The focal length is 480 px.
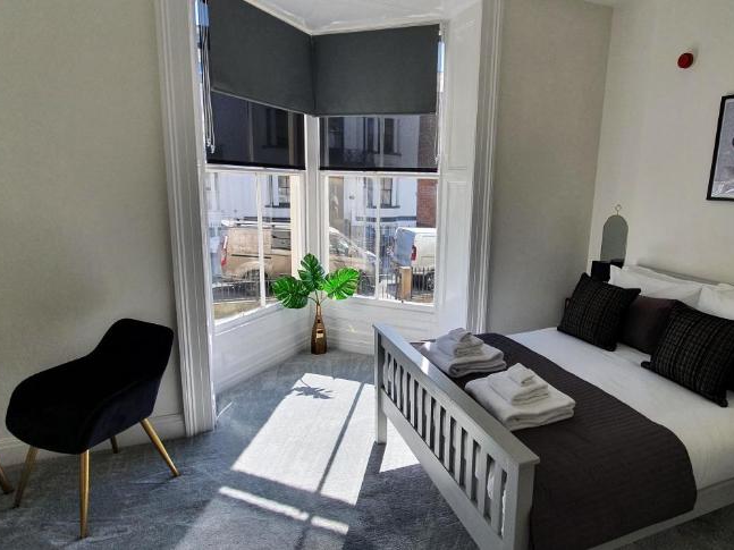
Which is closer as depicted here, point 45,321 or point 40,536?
point 40,536

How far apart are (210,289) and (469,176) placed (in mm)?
1843

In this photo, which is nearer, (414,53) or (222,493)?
(222,493)

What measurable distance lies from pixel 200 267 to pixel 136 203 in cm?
45

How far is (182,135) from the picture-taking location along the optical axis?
2.65m

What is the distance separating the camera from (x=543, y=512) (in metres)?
1.46

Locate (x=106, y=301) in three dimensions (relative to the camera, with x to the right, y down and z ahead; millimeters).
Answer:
(-1367, 140, 2735)

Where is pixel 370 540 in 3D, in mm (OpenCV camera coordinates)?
(26, 1143, 2077)

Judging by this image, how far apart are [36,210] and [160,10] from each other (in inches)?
45.5

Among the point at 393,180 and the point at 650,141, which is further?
the point at 393,180

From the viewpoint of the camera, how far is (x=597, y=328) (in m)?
2.63

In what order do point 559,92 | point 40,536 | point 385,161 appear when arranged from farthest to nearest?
1. point 385,161
2. point 559,92
3. point 40,536

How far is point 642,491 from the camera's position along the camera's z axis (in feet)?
5.14

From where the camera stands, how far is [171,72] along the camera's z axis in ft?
8.45

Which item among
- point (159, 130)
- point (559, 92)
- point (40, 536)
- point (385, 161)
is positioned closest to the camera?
point (40, 536)

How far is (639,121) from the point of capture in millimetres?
3022

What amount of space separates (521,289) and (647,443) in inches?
72.1

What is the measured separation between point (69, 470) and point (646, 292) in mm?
3337

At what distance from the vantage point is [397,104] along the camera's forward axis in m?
3.70

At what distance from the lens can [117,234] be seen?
8.80ft

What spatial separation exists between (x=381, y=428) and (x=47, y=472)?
1717 mm

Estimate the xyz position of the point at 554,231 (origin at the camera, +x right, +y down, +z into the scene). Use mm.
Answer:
(1382, -315, 3379)

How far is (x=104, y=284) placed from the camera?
2.72 m
